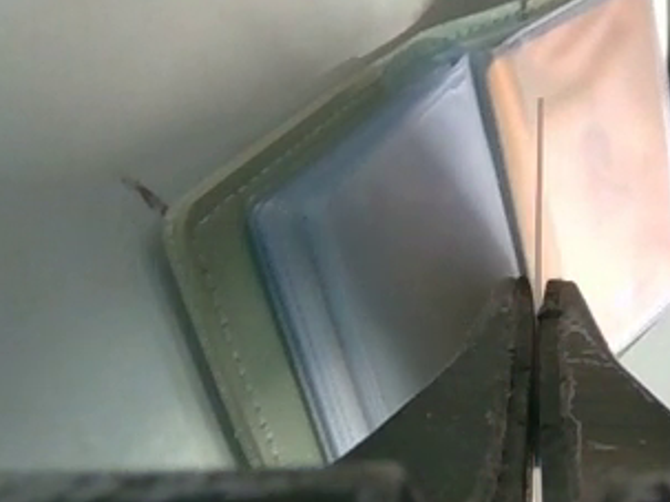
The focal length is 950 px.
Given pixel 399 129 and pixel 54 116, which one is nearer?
pixel 54 116

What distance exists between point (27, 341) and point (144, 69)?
0.04m

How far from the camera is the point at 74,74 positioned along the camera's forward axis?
12.6 cm

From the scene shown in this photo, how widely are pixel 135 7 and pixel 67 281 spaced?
0.04 metres

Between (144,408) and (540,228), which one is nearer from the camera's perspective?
(144,408)

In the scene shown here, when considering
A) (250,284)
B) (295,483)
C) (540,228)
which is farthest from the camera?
(540,228)

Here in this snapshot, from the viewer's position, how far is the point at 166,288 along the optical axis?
140mm

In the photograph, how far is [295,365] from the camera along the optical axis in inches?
5.94

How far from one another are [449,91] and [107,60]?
0.07 metres

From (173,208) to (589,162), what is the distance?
113 millimetres

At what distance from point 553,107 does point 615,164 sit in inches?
1.32

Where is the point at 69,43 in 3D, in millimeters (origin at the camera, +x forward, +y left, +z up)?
(125, 32, 26)

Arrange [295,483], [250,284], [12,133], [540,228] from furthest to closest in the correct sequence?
1. [540,228]
2. [250,284]
3. [12,133]
4. [295,483]

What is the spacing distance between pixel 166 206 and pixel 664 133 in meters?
0.15

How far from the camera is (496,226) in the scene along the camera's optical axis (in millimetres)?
193

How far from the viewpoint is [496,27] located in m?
0.19

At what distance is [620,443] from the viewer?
81 mm

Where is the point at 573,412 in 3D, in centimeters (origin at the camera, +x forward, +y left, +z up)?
(9.0, -2.3, -1.6)

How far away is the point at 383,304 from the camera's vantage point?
6.39 inches

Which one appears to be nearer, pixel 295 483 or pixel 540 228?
pixel 295 483

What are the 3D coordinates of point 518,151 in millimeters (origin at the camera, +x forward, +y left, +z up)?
(195, -38, 21)

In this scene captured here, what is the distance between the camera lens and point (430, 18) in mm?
192

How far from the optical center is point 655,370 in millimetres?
325
